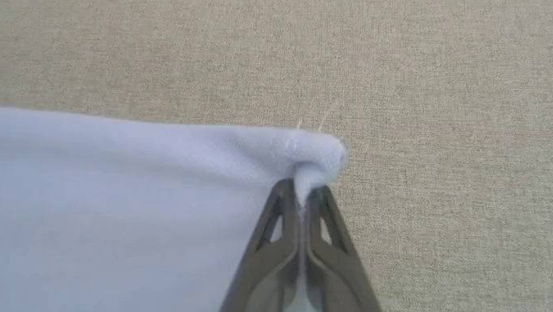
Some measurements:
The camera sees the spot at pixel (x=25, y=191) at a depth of 7.1 in.
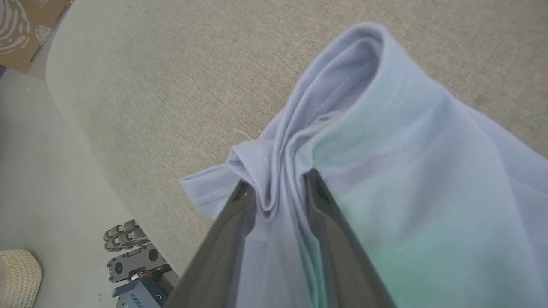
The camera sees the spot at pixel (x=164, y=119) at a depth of 8.0 in.
